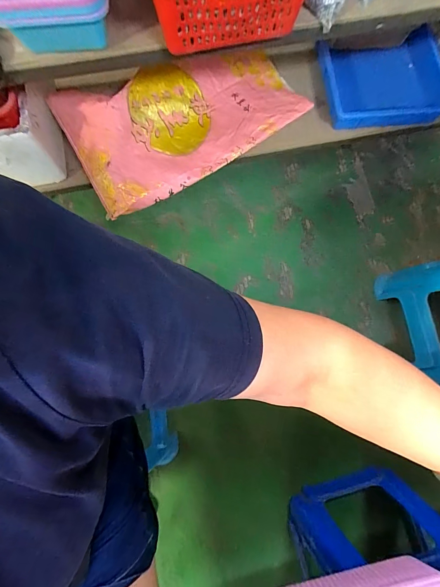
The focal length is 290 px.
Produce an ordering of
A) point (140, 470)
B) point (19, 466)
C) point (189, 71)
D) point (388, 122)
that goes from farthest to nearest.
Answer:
point (388, 122) → point (189, 71) → point (140, 470) → point (19, 466)

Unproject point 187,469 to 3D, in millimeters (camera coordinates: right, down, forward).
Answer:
(-105, 564, 937)

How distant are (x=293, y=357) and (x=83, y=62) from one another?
2.322ft

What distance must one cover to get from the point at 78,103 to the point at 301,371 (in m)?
0.938

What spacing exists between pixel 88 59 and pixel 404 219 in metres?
1.132

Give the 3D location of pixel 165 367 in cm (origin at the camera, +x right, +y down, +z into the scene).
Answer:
(-3.0, 4.1, 16.1)

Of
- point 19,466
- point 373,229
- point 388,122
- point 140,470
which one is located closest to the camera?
point 19,466

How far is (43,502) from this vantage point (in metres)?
0.167

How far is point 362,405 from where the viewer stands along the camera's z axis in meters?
0.231

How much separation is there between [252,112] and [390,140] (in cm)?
60.7

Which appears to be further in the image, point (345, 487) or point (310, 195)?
point (310, 195)

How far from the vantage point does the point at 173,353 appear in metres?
0.158

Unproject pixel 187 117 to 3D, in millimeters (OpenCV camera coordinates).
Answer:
(-103, -550, 915)

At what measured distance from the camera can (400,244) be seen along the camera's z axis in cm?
113.3

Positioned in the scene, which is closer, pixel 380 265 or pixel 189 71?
pixel 189 71

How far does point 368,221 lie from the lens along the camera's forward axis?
3.745 feet

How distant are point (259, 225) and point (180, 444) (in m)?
0.830

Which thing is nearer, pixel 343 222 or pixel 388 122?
pixel 388 122

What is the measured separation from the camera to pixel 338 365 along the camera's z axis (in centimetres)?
22.4

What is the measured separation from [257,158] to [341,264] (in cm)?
52.2

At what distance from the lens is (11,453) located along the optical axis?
13.3cm

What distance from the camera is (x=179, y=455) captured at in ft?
3.123

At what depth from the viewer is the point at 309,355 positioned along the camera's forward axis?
0.710 ft
